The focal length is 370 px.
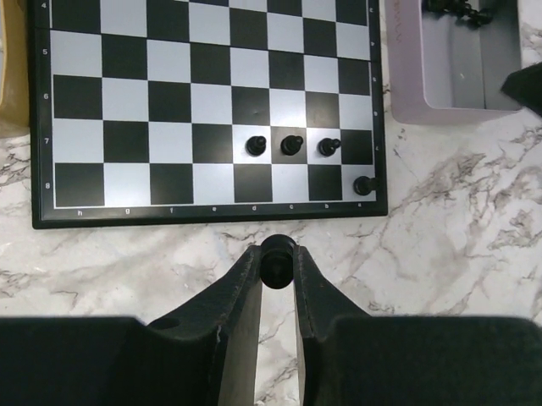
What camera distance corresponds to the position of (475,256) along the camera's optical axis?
0.37m

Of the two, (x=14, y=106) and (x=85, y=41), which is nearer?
(x=14, y=106)

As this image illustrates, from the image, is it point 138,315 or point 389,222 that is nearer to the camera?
point 138,315

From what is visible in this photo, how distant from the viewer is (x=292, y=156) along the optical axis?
309 millimetres

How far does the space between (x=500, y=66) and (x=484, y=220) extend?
0.522 feet

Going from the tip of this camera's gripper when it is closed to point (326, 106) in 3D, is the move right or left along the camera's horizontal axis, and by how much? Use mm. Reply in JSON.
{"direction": "right", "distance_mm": 46}

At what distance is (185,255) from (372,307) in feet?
0.58

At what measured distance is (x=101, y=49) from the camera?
10.96 inches

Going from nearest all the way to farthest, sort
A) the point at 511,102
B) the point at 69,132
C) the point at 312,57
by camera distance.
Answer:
the point at 69,132 < the point at 312,57 < the point at 511,102

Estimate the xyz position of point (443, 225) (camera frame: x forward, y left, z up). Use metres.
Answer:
(0.362, -0.176, -0.023)

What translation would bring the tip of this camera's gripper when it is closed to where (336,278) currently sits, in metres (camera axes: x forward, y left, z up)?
(0.184, -0.058, -0.049)

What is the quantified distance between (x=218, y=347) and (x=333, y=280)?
0.928ft

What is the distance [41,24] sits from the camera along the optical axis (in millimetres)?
270

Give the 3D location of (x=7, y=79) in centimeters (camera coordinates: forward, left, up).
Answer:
(23.5, 16.1, 7.6)

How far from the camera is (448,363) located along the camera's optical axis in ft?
0.10

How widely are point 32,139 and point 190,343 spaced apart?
0.28 meters

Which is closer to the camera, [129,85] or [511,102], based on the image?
[129,85]

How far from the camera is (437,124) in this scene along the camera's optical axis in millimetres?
358

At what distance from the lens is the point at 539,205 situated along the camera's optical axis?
39.4 cm

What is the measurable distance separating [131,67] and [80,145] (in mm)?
70

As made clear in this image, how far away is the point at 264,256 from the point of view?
5.49 inches

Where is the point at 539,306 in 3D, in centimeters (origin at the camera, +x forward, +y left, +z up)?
(39.0, -30.3, -11.7)

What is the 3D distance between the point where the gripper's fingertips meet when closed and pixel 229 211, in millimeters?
152

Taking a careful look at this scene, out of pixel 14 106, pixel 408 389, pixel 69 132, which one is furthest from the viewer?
pixel 69 132

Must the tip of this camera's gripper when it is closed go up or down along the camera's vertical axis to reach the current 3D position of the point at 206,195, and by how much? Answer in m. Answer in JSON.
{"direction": "up", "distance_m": 0.026}

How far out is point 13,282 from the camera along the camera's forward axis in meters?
0.27

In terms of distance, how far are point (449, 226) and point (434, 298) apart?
0.245 feet
